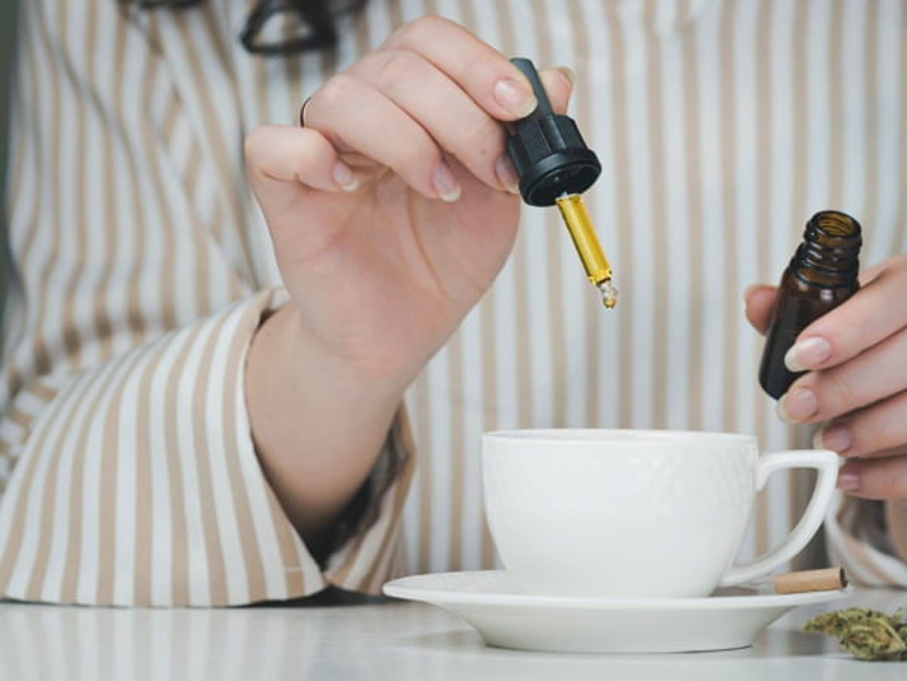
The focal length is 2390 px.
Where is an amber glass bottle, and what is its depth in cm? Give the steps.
Position in the image: (811, 291)
Opposite edges: (765, 391), (845, 215)
Apparent size = sqrt((845 - 765)^2 + (391 - 215)^2) = 193 px
Real size: about 6.6 cm
Depth = focal length * real size / apparent size = 2390 * 6.6 / 193 = 81.7 cm
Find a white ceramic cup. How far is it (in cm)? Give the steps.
Position in the image: (634, 509)
Opposite edges: (486, 509), (824, 509)
Apparent size = 824 - 486 = 338 px
Real size: about 10.3 cm
Depth = focal length * real size / apparent size = 2390 * 10.3 / 338 = 72.8 cm
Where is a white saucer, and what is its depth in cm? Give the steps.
Position in the image: (605, 616)
Opposite edges: (383, 589), (845, 593)
Apparent size = sqrt((845 - 383)^2 + (593 - 589)^2) = 462 px
Real size: about 13.8 cm
Depth = focal length * real size / apparent size = 2390 * 13.8 / 462 = 71.4 cm
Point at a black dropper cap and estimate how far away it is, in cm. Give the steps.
Position in the image: (549, 150)
Opposite edges: (522, 58), (563, 194)
Apparent size = sqrt((563 - 522)^2 + (194 - 58)^2) = 142 px
Real size: about 4.5 cm
Depth = focal length * real size / apparent size = 2390 * 4.5 / 142 = 75.7 cm
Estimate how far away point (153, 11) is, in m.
1.19
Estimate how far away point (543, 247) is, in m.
1.15
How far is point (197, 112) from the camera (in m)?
1.18
